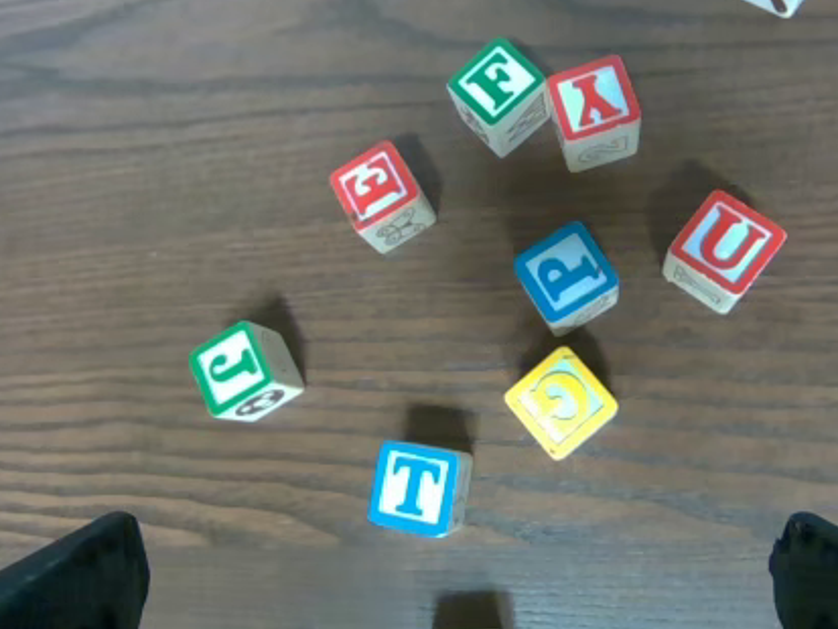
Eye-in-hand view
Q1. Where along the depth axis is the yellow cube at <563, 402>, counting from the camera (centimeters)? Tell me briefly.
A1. Maybe 23.3 centimeters.

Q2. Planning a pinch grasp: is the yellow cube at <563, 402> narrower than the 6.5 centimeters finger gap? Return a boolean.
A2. True

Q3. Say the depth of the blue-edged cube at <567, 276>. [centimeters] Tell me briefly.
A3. Roughly 24.2 centimeters.

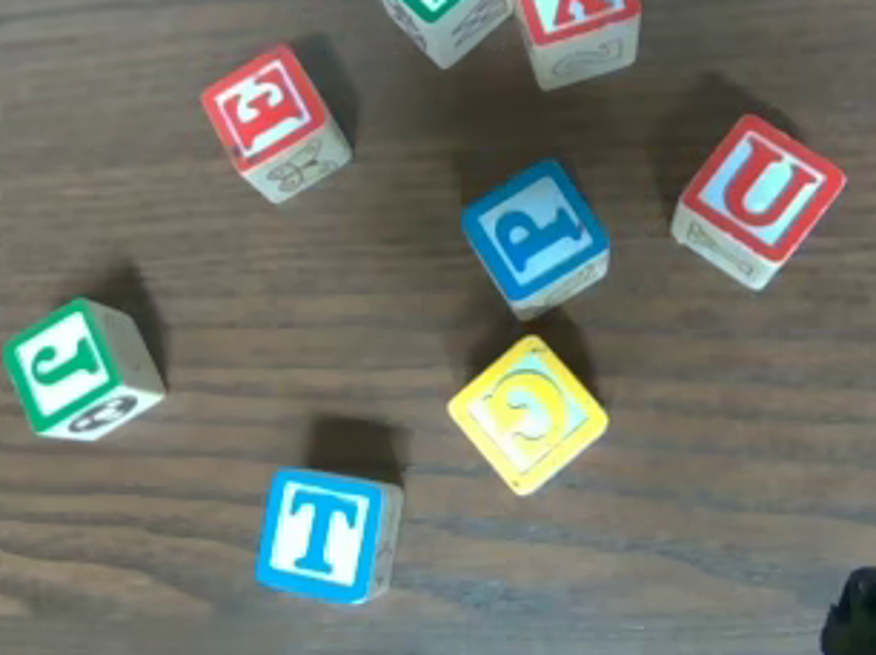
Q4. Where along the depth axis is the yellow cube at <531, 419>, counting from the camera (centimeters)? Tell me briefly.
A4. Maybe 23.3 centimeters.

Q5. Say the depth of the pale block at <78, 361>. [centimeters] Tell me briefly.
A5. Roughly 26.3 centimeters.

